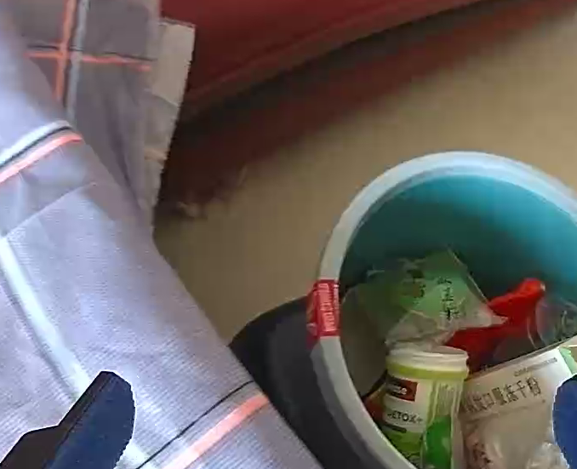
Query: What's the distance between the point at (212, 290) and the point at (237, 97), in cm? No need to be exact. Write numbers in words.
Result: twenty-nine centimetres
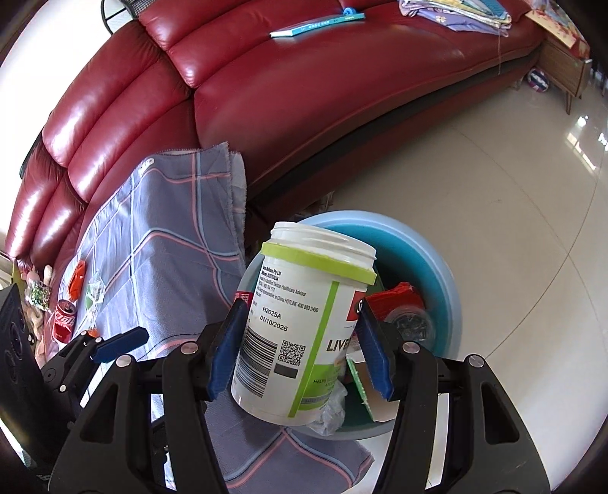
Query: What's the distance between the point at (476, 235) and the point at (297, 154), in cm? No need to be exact. Write numbers in words.
Result: fifty-six centimetres
